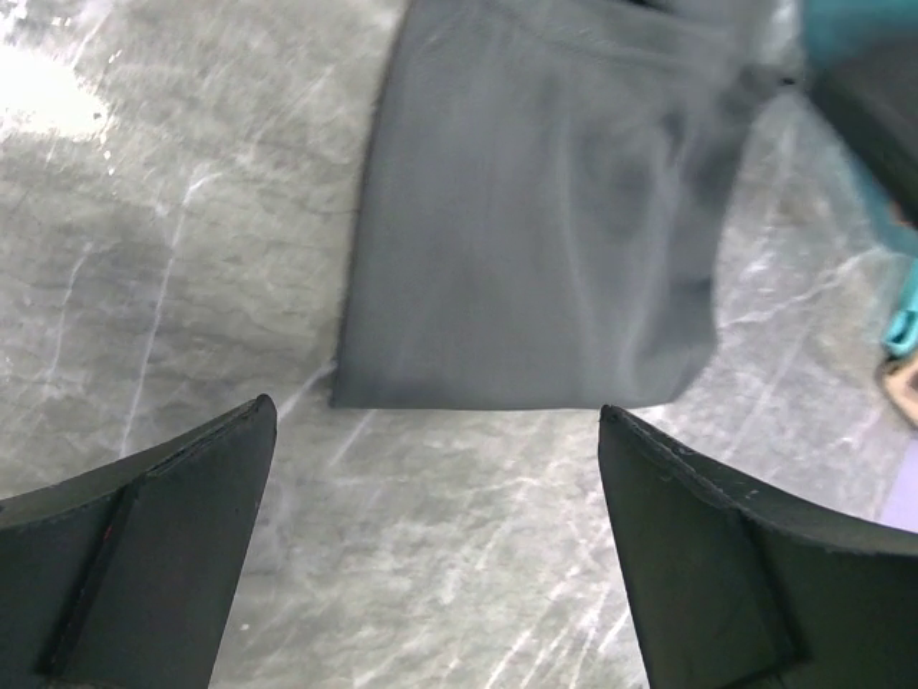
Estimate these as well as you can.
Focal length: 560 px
Question: How far is the dark charcoal-grey tee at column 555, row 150 displaced sideways from the gripper fingers? Give it in cm. Answer in JSON. Positive means right.
Answer: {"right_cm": 4.7}

Question: If the gripper moves 8 centimetres in the direction it points, is it still short of the dark charcoal-grey tee, or not? Answer in JSON.
Answer: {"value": true}

